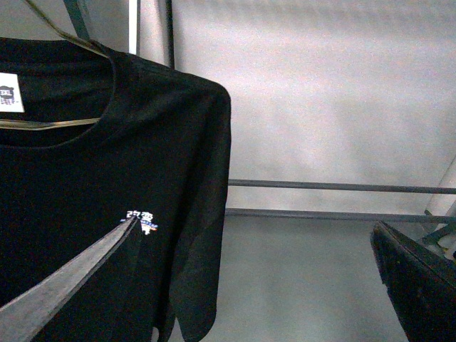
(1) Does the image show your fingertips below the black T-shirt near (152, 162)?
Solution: yes
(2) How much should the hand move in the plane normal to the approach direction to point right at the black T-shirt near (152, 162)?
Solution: left 8.8 cm, then down 7.0 cm
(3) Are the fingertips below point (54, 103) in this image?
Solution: yes
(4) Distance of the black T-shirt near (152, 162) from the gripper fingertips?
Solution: 21.7 cm
